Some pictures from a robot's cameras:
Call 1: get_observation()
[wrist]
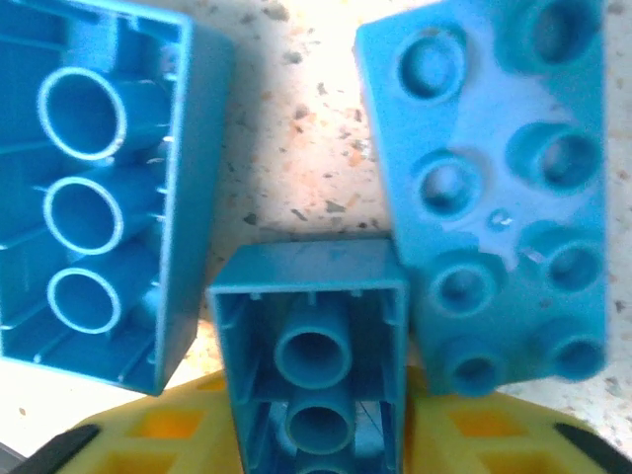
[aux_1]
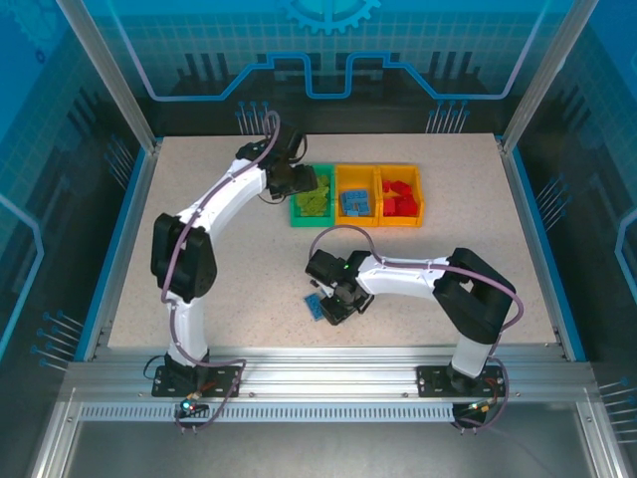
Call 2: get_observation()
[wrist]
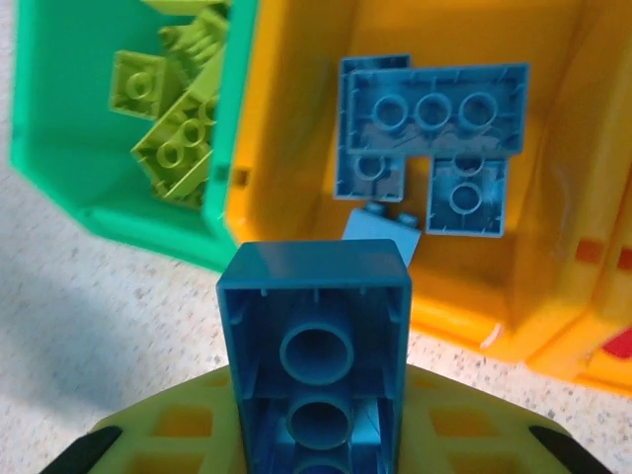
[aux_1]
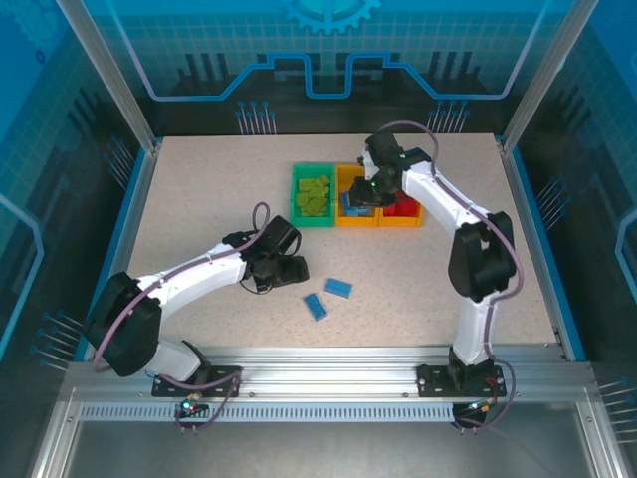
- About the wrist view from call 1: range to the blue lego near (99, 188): 6.0 cm
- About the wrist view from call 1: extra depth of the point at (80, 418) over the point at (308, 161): 3.0 cm
